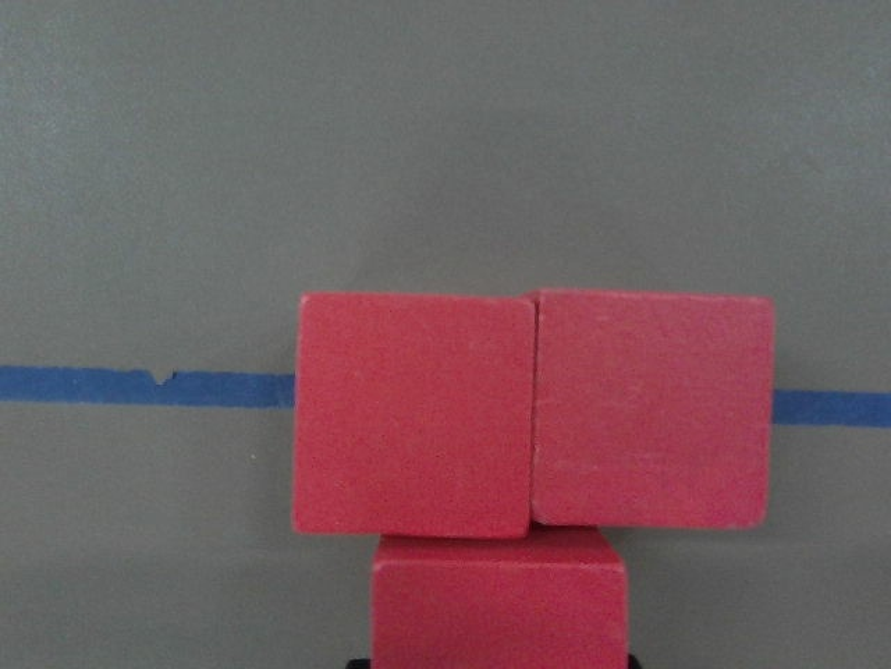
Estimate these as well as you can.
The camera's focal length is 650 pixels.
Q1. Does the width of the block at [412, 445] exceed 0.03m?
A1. Yes.

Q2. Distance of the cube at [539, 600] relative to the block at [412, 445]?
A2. Approx. 0.041m.

